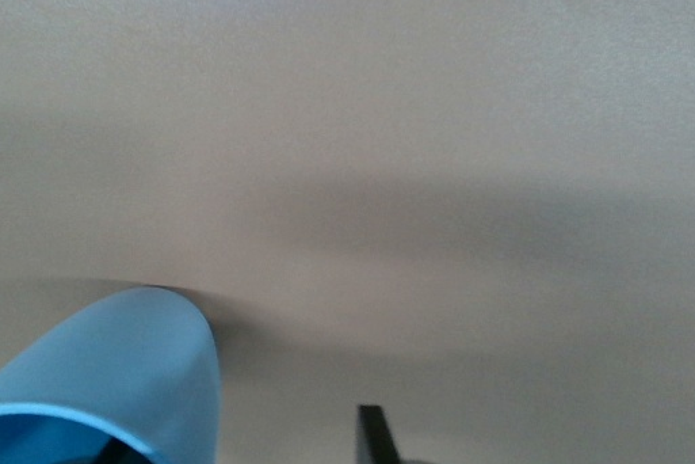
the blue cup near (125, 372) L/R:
Left.
